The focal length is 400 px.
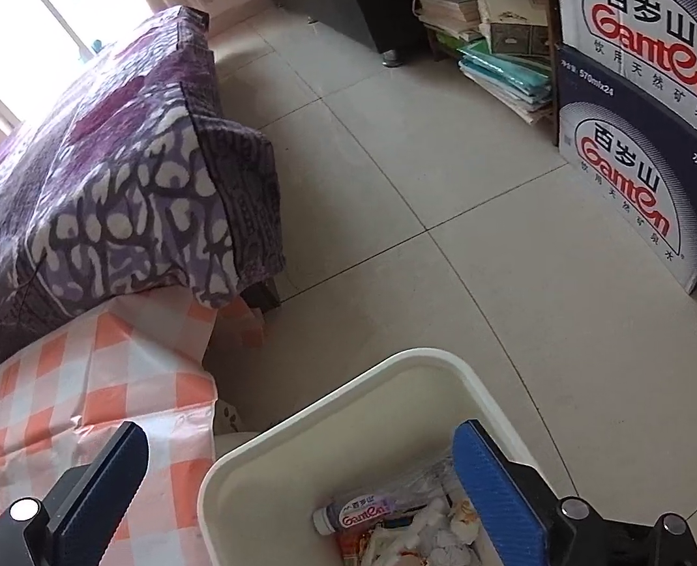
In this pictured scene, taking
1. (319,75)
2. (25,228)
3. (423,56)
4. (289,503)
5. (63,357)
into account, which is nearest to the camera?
(289,503)

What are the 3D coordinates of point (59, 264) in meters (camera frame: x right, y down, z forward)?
(-0.372, -0.032, 0.424)

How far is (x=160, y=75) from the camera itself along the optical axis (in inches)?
22.41

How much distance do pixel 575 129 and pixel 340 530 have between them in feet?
2.27

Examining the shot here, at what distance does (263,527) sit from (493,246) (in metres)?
0.51

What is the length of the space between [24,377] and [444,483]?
54.8cm

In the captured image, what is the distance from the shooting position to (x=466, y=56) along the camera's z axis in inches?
28.34

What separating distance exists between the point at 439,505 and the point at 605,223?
509 millimetres

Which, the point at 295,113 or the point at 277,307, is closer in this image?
the point at 277,307

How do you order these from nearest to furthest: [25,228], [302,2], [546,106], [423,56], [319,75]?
[25,228] < [546,106] < [423,56] < [319,75] < [302,2]

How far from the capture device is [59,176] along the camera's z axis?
0.49 metres

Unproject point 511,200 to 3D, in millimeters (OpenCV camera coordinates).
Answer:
(283, -145, 648)

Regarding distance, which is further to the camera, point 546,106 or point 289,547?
point 546,106

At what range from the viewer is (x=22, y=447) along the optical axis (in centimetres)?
32.4

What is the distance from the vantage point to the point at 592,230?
0.57m

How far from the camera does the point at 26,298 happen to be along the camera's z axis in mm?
428

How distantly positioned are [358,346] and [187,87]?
47.4 centimetres

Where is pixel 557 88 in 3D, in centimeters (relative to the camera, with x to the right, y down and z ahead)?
(37.2, -34.3, 57.6)

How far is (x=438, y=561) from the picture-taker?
34.0 cm

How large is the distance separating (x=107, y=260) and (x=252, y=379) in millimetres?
292

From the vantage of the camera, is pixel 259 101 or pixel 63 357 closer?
pixel 63 357

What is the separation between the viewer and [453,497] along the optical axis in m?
0.39

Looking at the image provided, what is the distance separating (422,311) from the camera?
1.925 ft
